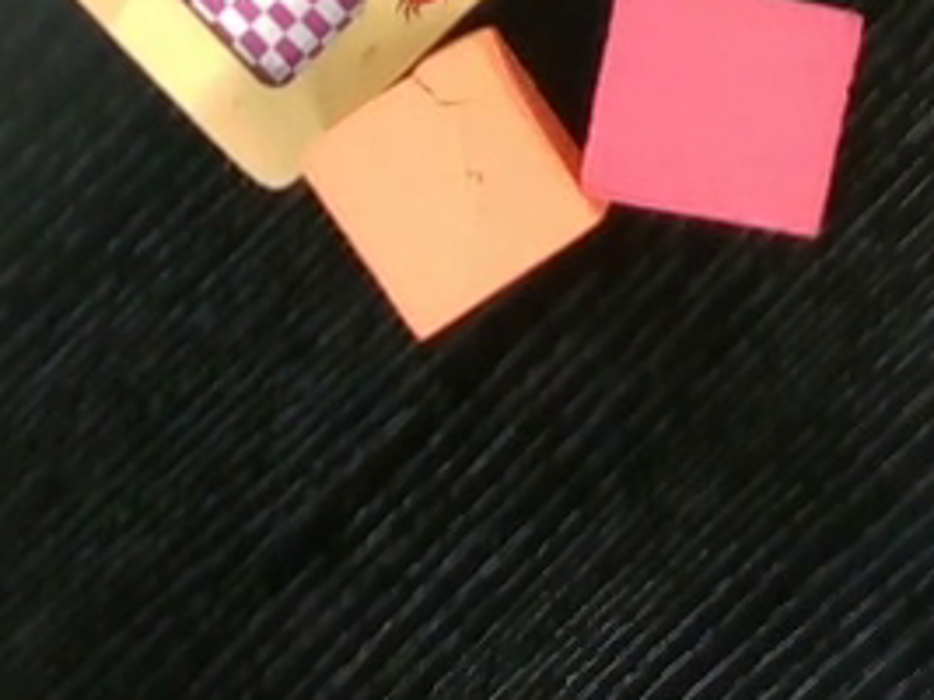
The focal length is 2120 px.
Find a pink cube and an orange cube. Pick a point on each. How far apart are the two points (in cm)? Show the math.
Pink cube: pixel (722, 103), depth ≈ 31.9 cm
Orange cube: pixel (449, 180), depth ≈ 32.7 cm
Offset in the image plane ≈ 4.2 cm
Depth offset = 32.7 − 31.9 = 0.8 cm
Total distance = √(offset in the image plane² + depth offset²) = √(4.2² + 0.8²) = 4.3 cm
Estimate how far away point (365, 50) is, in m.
0.354
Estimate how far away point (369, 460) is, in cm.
35.4
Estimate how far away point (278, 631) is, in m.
0.358
